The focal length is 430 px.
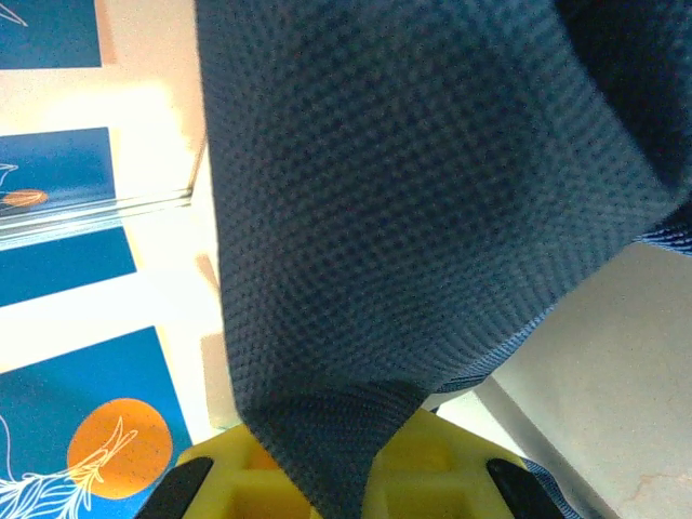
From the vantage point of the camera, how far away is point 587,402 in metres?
0.210

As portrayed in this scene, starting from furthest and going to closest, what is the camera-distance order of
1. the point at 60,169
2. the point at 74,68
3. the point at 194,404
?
the point at 194,404 > the point at 60,169 > the point at 74,68

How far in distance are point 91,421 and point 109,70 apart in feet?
1.878

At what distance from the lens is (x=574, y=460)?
225mm

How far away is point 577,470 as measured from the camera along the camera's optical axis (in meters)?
0.225

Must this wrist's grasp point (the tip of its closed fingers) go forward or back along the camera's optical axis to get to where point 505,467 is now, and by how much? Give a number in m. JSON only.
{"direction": "back", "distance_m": 0.033}

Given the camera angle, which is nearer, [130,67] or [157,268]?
[130,67]

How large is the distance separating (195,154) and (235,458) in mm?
751

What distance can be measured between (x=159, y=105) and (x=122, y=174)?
20.2 cm

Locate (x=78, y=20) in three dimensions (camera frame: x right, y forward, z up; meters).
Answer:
(-0.259, 0.412, 0.233)

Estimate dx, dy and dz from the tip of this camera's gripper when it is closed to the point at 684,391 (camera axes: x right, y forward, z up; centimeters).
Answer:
(13.8, 7.7, -2.1)

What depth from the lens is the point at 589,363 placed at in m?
0.203

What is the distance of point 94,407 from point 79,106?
1.648ft

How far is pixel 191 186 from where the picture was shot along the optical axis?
844 millimetres

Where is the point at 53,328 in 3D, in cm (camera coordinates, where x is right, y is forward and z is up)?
(-50.5, 73.3, -12.3)

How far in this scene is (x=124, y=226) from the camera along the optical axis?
32.52 inches

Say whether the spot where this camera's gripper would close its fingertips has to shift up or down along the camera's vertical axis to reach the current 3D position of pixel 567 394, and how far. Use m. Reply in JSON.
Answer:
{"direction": "down", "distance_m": 0.037}

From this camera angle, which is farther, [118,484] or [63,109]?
[118,484]

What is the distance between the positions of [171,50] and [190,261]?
0.461 meters

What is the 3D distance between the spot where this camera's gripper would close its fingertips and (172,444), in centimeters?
79.7

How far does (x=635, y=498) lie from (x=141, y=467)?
0.766m

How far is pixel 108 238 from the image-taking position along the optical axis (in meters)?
0.808

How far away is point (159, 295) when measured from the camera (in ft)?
2.688

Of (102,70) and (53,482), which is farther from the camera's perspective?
(53,482)

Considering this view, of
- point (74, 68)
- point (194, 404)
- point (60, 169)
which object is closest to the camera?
point (74, 68)

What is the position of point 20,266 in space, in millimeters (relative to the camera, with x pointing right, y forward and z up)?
(-565, 735, -15)

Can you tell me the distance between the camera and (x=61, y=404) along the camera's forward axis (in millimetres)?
709
